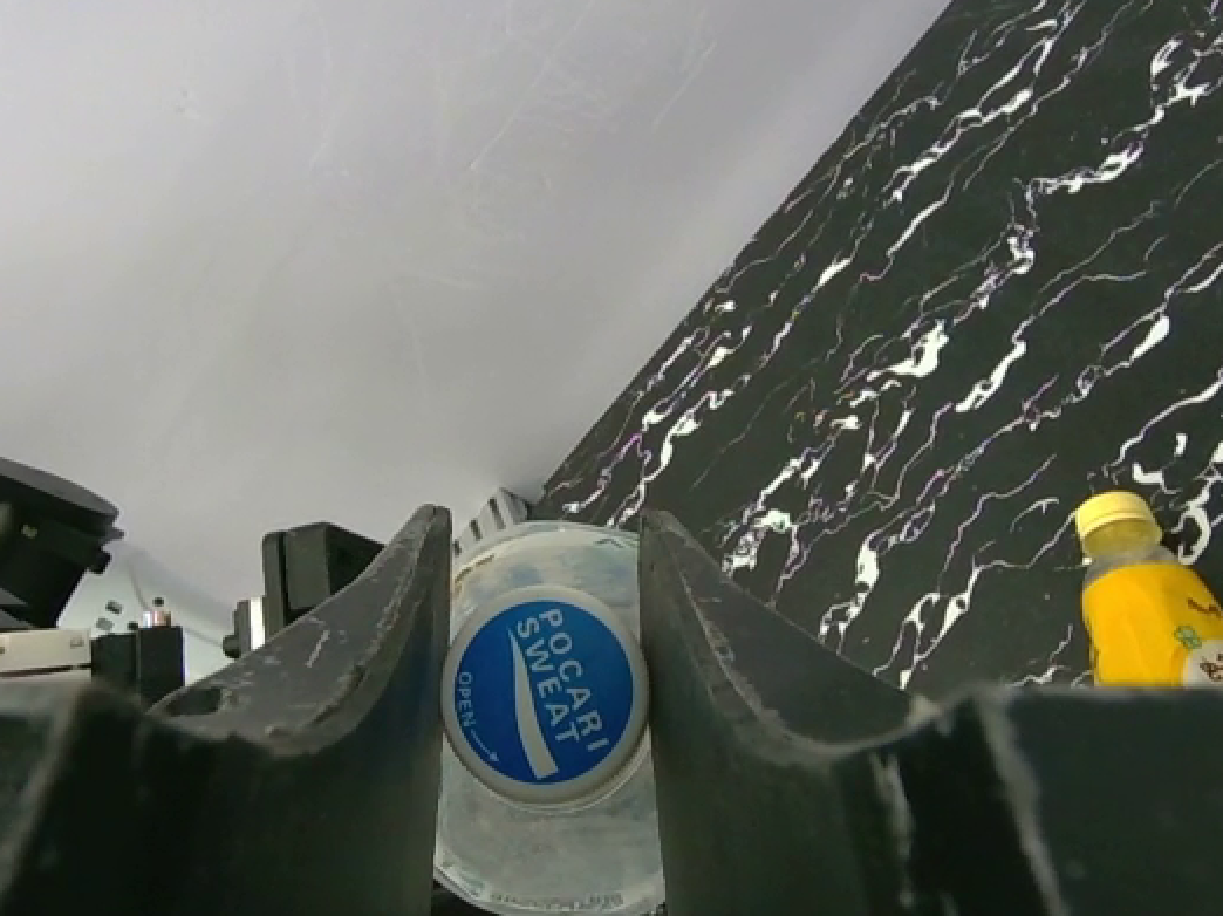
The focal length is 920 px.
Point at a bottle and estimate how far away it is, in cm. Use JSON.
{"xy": [1160, 633], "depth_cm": 34.6}
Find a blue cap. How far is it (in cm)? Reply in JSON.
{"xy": [542, 685], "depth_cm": 12.1}
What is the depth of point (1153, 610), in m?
0.355
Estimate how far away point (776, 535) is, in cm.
59.4
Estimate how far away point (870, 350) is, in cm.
60.7
